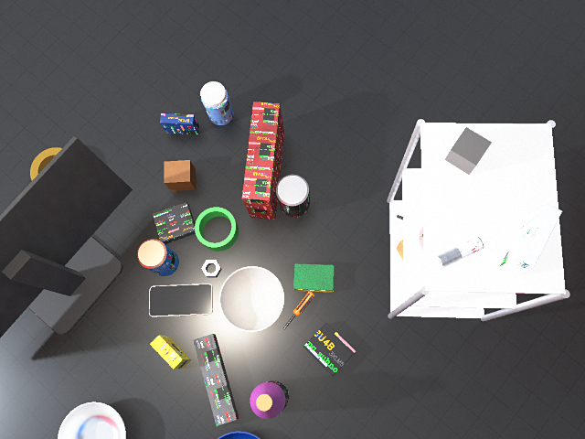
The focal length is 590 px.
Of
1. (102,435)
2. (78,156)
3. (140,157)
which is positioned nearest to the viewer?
(78,156)

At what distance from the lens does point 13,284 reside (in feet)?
3.889

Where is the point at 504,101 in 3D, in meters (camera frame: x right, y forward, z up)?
(0.524, 1.449, 0.293)

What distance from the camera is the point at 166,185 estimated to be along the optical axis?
4.553ft

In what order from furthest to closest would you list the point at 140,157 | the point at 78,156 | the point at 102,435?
the point at 140,157 > the point at 102,435 > the point at 78,156

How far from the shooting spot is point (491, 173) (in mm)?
929

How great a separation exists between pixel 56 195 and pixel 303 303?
1.883 feet

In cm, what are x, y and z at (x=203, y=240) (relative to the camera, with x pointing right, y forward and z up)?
(-20.6, 135.1, -4.7)

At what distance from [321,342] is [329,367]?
0.056m

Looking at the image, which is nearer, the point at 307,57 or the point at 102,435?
the point at 102,435

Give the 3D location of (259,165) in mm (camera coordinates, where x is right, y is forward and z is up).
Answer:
(-72, 1264, 117)

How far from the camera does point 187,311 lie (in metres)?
1.353

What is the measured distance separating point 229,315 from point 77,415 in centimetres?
39.5

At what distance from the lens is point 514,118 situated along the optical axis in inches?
56.58

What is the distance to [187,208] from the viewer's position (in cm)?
139.4

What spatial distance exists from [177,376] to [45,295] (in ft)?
1.214

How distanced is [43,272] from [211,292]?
36.6 centimetres

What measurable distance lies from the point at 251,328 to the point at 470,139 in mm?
659

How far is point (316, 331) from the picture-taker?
1335mm

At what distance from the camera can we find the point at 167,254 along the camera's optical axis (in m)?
1.285

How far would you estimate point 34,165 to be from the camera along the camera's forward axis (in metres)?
1.418

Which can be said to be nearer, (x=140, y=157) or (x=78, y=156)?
(x=78, y=156)
